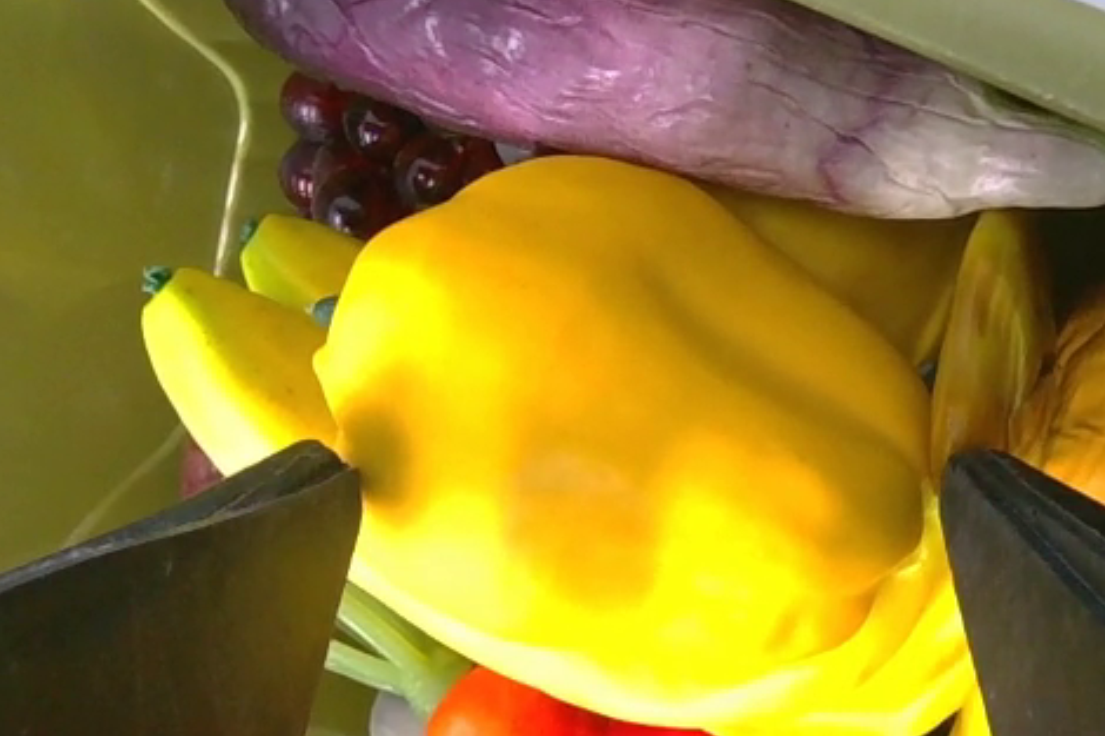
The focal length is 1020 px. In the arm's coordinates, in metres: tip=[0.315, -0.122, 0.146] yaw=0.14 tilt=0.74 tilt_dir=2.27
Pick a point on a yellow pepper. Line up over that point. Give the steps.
Yellow pepper: at (617, 415)
Spot straight below the gripper: (647, 461)
Error right in the picture ≈ 0.002 m
Error up in the picture ≈ 0.011 m
Picture right, in the arm's axes = (cos(yaw), sin(yaw)) = (cos(0.14), sin(0.14)) = (0.990, 0.140)
Picture up, in the arm's axes = (-sin(yaw), cos(yaw)) = (-0.140, 0.990)
Move = error right · picture right + error up · picture up = 0.002 · (0.990, 0.140) + 0.011 · (-0.140, 0.990) = (0.000, 0.011) m
Goal = tip + move = (0.315, -0.122) + (0.000, 0.011) = (0.315, -0.111) m
Distance to move = √(0.000² + 0.011²) = 0.011 m
Already lined up (within 0.02 m)? 0.011 < 0.02, so yes
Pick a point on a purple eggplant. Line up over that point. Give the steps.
Purple eggplant: at (617, 38)
Spot straight below the gripper: (647, 461)
Error right in the picture ≈ -0.015 m
Error up in the picture ≈ 0.060 m
Picture right, in the arm's axes = (cos(yaw), sin(yaw)) = (cos(0.14), sin(0.14)) = (0.990, 0.140)
Picture up, in the arm's axes = (-sin(yaw), cos(yaw)) = (-0.140, 0.990)
Move = error right · picture right + error up · picture up = -0.015 · (0.990, 0.140) + 0.060 · (-0.140, 0.990) = (-0.023, 0.057) m
Goal = tip + move = (0.315, -0.122) + (-0.023, 0.057) = (0.292, -0.065) m
Distance to move = √((-0.023)² + 0.057²) = 0.061 m
Already lined up (within 0.02 m)? 0.061 ≥ 0.02, so no
